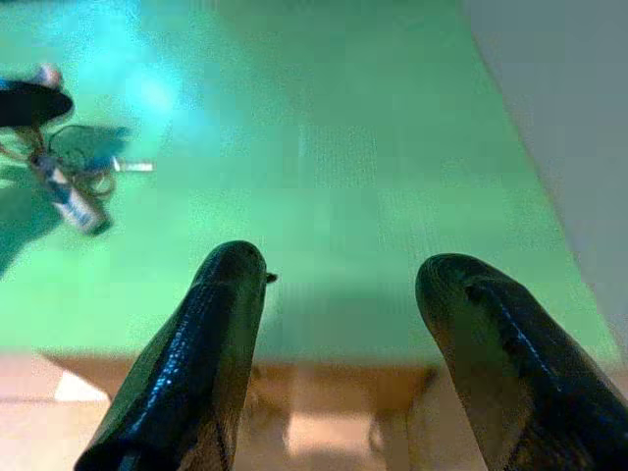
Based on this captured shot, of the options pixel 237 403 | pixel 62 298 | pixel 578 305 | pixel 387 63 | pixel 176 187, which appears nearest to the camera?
pixel 237 403

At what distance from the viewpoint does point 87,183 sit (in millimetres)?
296

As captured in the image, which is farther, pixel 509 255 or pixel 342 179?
pixel 342 179

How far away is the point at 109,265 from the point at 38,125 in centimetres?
9.5

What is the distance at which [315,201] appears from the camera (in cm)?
26.8

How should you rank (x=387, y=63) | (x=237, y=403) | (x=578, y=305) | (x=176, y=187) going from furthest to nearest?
1. (x=387, y=63)
2. (x=176, y=187)
3. (x=578, y=305)
4. (x=237, y=403)

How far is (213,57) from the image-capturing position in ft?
1.364

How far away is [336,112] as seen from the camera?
333 mm

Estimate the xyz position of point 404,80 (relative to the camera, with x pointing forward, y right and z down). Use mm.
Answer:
(353, 80, -135)

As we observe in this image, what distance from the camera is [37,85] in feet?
0.774

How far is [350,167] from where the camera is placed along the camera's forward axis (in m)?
0.287

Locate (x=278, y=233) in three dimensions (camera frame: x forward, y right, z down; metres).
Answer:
(0.254, -0.024, 0.001)

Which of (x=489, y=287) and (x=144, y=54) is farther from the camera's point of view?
(x=144, y=54)

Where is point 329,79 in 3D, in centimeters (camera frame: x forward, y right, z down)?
(36.7, 1.3, -14.1)

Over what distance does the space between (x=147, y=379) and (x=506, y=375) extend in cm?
5.7

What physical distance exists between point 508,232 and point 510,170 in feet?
0.185

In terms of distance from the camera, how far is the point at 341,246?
0.242m

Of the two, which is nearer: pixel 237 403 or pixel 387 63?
pixel 237 403

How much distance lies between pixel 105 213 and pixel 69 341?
0.311ft

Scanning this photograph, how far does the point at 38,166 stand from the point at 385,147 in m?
0.236

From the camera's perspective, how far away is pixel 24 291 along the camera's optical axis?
0.791ft

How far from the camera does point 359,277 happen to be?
0.227 m

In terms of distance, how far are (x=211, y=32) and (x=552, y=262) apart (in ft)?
1.394
